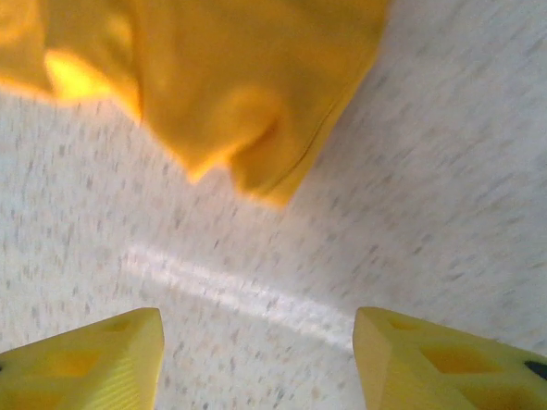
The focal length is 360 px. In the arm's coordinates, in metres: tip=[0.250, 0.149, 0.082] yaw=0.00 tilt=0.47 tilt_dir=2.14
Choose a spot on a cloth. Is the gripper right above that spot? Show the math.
Cloth: at (82, 34)
Where the gripper would land: (299, 258)
Offset right in the picture: about -0.091 m
Offset up in the picture: about 0.099 m
Picture right, in the arm's axes = (cos(yaw), sin(yaw)) = (cos(0.00), sin(0.00)) = (1.000, 0.000)
Picture up, in the arm's axes = (-sin(yaw), cos(yaw)) = (0.000, 1.000)
Move = offset right * picture right + offset up * picture up = -0.091 * (1.000, 0.000) + 0.099 * (0.000, 1.000) = (-0.091, 0.099) m
New position = tip + move = (0.250, 0.149) + (-0.091, 0.099) = (0.159, 0.248) m
Distance to move = sqrt((-0.091)^2 + 0.099^2) = 0.134 m
Lined up (within 0.02 m)? 0.134 >= 0.02, so no
